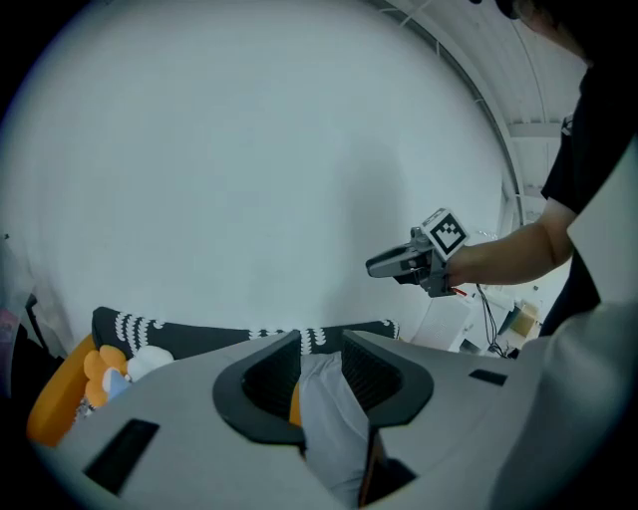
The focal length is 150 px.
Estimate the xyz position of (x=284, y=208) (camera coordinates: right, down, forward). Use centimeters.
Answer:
(-10.8, -15.0, 46.4)

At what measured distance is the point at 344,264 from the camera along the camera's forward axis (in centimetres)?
59.0

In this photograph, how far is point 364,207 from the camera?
551 mm

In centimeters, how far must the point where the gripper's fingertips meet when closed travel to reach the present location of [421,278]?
24.8

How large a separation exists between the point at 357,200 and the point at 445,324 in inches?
39.49

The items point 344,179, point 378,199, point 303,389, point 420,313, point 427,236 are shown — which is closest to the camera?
point 427,236

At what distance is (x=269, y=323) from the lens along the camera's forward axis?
0.557 metres

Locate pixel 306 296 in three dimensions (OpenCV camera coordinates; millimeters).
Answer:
(-47, 160, 576)

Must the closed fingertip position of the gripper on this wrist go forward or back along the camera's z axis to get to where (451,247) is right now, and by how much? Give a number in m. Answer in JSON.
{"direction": "forward", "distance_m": 0.097}

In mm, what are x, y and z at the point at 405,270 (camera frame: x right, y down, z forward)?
(164, 28, 262)

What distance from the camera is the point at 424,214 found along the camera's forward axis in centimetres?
66.6

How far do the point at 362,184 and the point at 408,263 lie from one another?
387 millimetres

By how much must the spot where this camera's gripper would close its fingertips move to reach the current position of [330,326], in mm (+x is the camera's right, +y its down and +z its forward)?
(48, 276, 550)

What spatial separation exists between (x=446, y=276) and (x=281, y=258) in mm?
456

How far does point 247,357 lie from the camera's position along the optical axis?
0.067 meters

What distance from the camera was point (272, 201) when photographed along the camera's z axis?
1.465 feet

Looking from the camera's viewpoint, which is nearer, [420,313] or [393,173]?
[393,173]

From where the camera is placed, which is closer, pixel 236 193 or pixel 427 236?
pixel 427 236

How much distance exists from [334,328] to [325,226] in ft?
1.502

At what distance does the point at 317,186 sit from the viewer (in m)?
0.476

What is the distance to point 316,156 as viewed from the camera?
447 mm

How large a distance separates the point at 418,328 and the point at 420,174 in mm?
1049

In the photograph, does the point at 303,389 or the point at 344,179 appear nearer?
the point at 303,389

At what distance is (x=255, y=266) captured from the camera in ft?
1.584

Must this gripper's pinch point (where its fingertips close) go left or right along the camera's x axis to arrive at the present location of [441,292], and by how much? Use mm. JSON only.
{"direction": "right", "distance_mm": 236}

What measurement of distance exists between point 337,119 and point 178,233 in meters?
0.660

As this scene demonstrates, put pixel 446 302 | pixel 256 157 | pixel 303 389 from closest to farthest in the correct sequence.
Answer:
pixel 303 389 → pixel 256 157 → pixel 446 302
